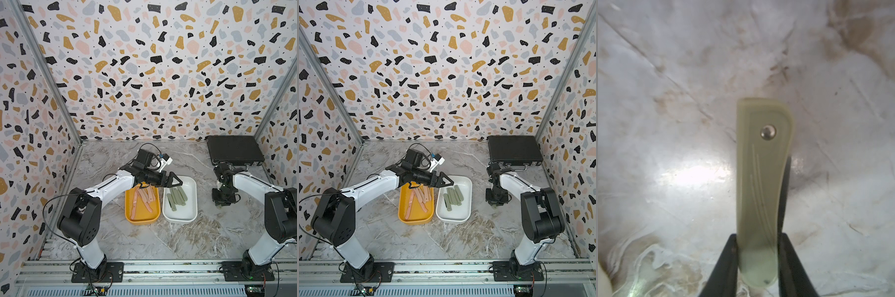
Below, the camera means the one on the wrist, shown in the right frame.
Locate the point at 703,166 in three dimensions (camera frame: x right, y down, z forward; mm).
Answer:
(-26, 10, 104)

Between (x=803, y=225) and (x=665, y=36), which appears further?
(x=803, y=225)

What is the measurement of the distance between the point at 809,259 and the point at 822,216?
0.045m

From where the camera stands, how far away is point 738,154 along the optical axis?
68 millimetres

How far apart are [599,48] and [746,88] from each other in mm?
69

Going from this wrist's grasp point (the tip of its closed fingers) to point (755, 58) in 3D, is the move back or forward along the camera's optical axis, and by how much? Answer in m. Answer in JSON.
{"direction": "back", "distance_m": 0.017}

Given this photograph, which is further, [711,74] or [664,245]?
[664,245]

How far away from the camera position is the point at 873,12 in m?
0.067

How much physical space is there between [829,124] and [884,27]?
4.5 cm

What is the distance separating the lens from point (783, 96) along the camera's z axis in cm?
8.4

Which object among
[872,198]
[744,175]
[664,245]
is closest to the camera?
[744,175]

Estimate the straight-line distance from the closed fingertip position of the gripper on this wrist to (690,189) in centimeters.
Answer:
5.4

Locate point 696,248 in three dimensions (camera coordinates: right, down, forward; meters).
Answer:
(-0.039, 0.073, 0.136)

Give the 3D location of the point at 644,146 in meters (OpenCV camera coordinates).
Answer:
(-0.059, -0.001, 0.101)

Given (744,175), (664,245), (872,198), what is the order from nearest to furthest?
(744,175), (872,198), (664,245)

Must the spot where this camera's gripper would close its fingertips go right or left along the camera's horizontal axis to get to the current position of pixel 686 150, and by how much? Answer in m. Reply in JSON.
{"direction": "left", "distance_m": 0.042}

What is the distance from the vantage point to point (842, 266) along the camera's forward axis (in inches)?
5.39

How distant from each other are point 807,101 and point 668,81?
71mm

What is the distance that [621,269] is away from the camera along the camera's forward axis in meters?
0.151

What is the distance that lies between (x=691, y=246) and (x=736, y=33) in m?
0.140

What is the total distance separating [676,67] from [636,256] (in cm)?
14.3

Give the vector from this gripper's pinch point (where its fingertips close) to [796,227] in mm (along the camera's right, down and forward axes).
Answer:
(29, 4, 26)

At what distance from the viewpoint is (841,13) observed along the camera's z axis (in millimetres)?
68

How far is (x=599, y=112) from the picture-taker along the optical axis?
94mm

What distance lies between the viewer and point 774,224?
0.078 m

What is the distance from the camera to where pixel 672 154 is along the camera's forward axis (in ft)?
0.336
